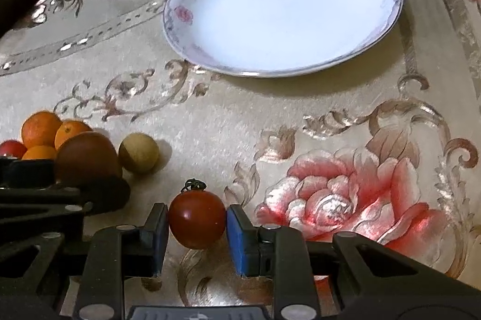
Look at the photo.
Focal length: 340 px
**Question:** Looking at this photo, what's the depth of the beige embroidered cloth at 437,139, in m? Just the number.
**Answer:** 0.163

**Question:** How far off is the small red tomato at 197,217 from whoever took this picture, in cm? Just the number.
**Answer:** 13.5

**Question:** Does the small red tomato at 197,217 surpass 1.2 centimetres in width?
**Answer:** yep

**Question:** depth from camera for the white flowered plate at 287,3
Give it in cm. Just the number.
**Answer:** 26.0

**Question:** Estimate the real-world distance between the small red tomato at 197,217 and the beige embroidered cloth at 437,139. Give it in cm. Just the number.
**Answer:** 14.3

